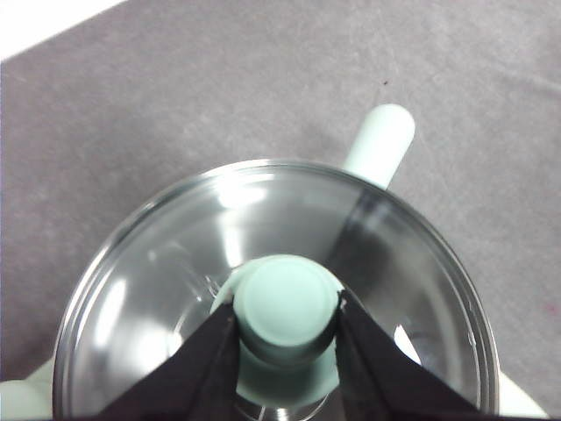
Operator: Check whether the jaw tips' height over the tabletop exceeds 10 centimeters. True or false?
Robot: True.
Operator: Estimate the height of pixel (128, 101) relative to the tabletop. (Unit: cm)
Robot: 0.0 centimeters.
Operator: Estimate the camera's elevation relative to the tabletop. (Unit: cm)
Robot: 30.2 centimeters.
